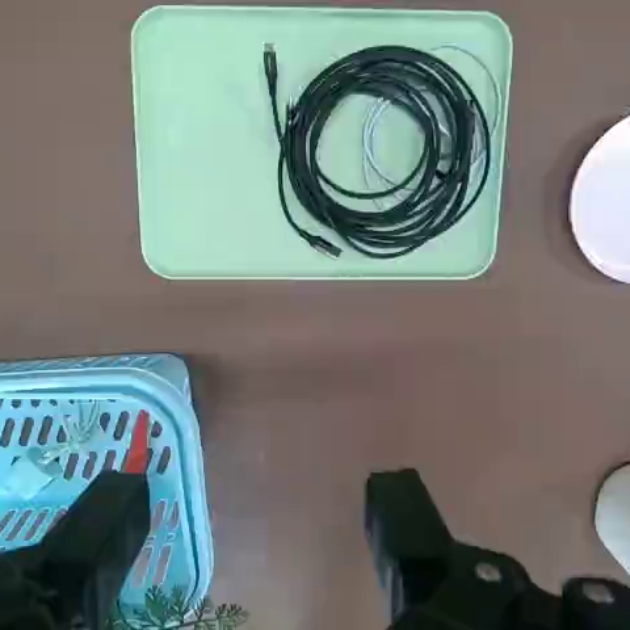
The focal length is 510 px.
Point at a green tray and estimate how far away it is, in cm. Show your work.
Pixel: (205, 183)
Opposite edges: (135, 142), (505, 146)
Size in pixels = √((505 - 135)² + (146 - 142)²) = 370 px
Actual size ≈ 38.3 cm
Distance = focal length · actual size / size in pixels = 510 · 38.3 / 370 = 52.8 cm
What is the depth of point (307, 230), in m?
0.543
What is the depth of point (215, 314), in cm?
55.9
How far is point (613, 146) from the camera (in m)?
0.525
